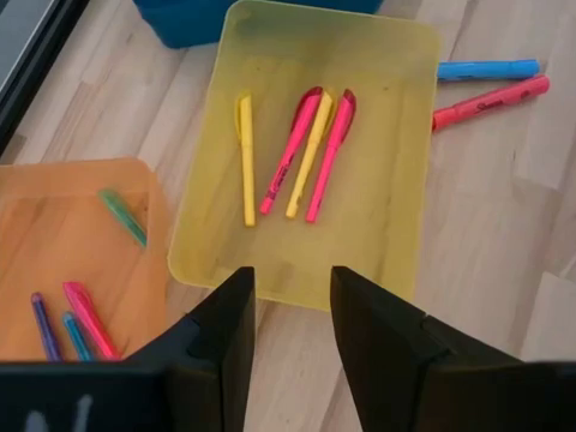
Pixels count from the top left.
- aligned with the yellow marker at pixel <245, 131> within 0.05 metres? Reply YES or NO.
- YES.
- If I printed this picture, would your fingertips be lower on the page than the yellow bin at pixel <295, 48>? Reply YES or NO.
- YES.
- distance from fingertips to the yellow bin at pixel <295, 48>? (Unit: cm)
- 35.4 centimetres, roughly.
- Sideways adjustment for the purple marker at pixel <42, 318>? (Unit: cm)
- 20.8 centimetres to the left to line up with the purple marker at pixel <42, 318>.
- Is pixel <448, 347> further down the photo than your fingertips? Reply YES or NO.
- YES.
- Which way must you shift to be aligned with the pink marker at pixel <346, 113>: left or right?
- Right, I think.
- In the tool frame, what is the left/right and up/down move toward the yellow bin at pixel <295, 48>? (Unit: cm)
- The alignment correction needed for the yellow bin at pixel <295, 48> in the gripper's own frame is 2.6 centimetres to the right and 8.5 centimetres up.
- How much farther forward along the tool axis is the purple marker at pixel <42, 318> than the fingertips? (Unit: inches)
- 7.9 inches from the fingertips.
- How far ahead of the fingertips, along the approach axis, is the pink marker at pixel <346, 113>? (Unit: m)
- Around 0.291 metres to go.
